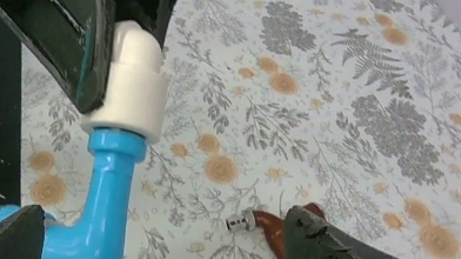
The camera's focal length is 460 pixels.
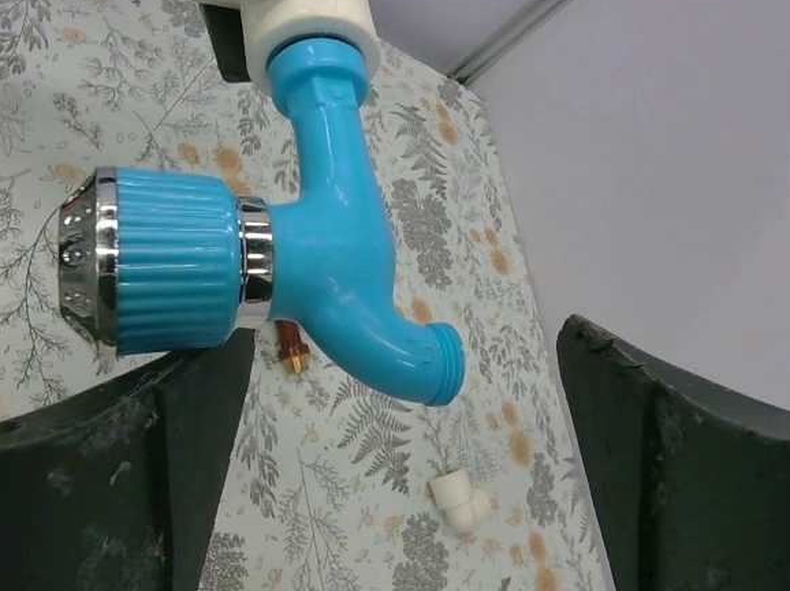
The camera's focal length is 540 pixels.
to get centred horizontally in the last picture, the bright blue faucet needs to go right.
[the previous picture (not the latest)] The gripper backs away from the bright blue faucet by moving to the right.
